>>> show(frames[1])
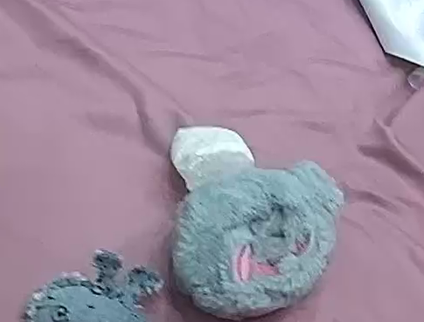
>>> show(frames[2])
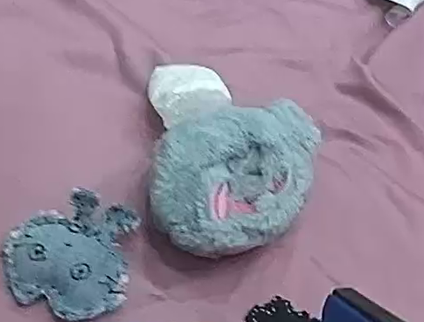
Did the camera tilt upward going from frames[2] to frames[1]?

yes

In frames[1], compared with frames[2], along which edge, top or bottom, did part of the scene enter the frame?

top

